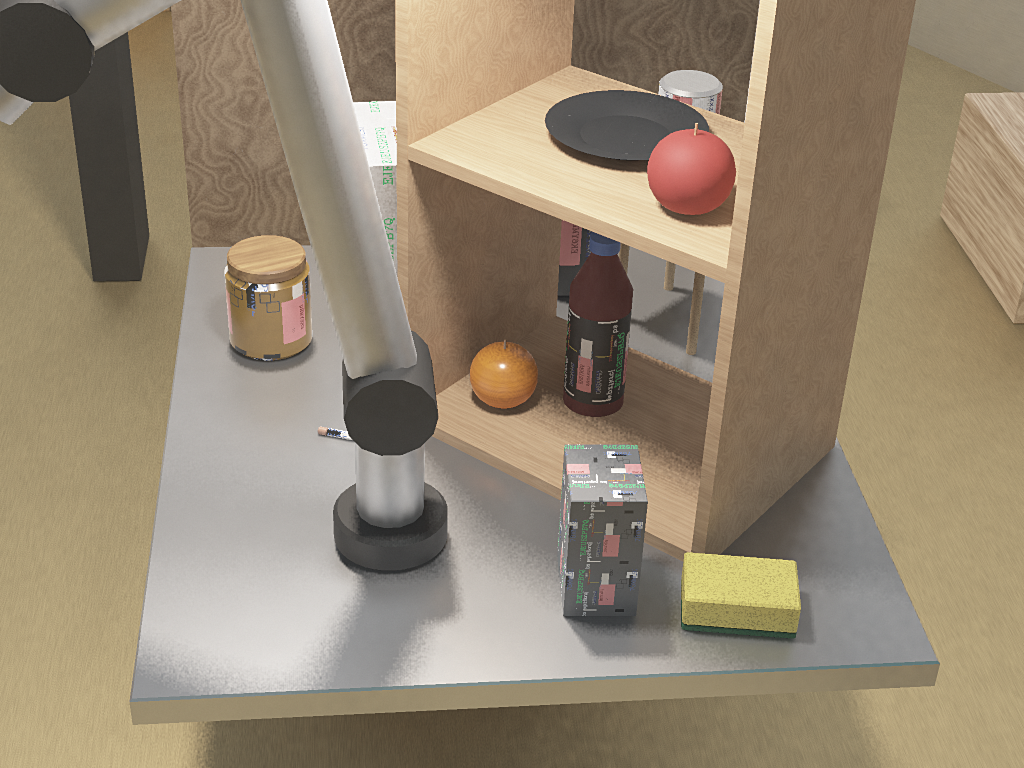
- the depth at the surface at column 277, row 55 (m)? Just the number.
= 1.16
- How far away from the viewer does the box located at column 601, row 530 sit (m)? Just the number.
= 1.33
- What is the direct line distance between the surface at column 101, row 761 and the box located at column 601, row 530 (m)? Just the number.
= 0.98
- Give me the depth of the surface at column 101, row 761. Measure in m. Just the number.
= 2.02
